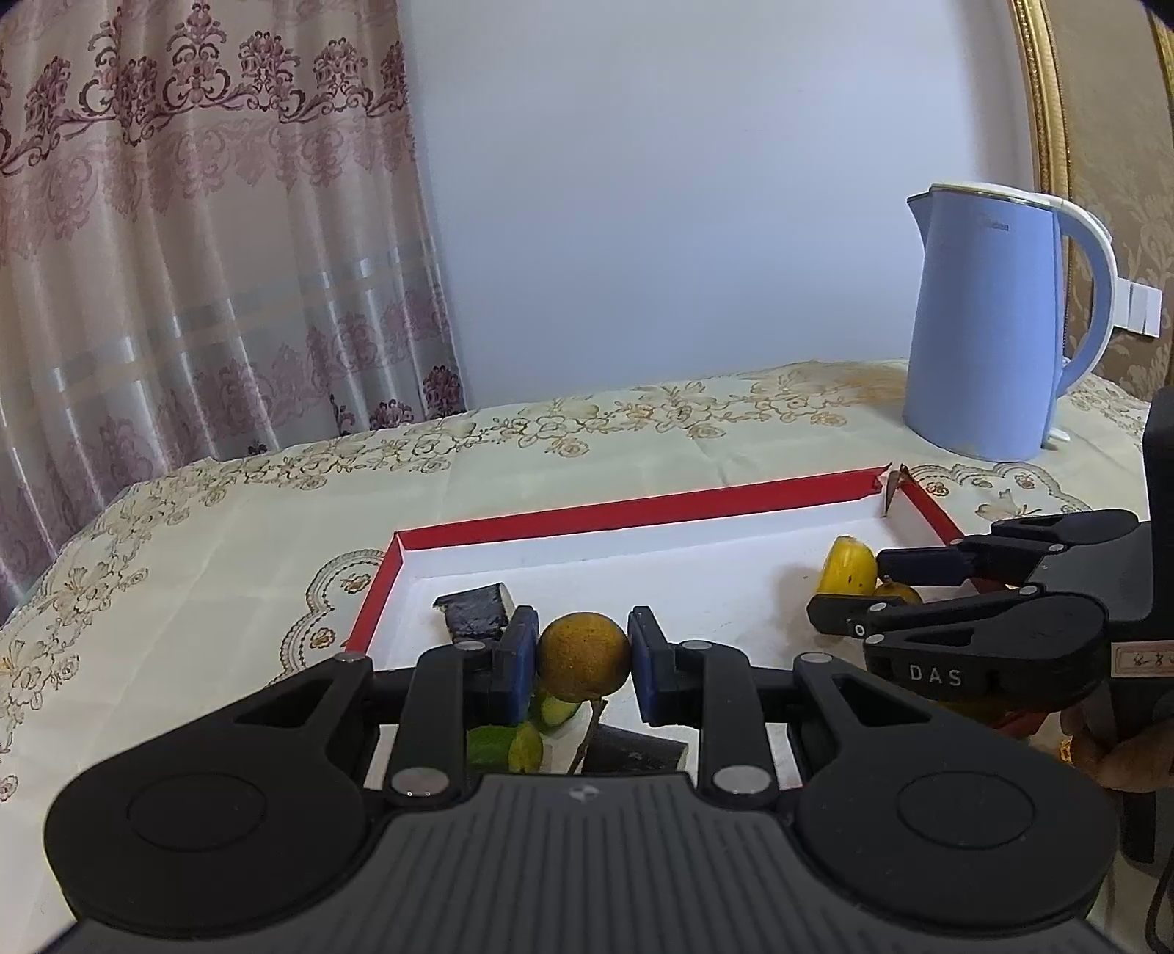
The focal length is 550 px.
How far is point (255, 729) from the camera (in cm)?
6.3
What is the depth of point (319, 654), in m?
0.278
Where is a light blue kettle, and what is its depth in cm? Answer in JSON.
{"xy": [988, 369], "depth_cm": 35.2}
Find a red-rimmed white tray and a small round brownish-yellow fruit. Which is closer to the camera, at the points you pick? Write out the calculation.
Red-rimmed white tray: at (723, 564), depth ≈ 30.7 cm
Small round brownish-yellow fruit: at (585, 654), depth ≈ 12.7 cm
Compare the depths: 12.7 < 30.7
Closer to the camera: small round brownish-yellow fruit
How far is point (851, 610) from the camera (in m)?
0.209
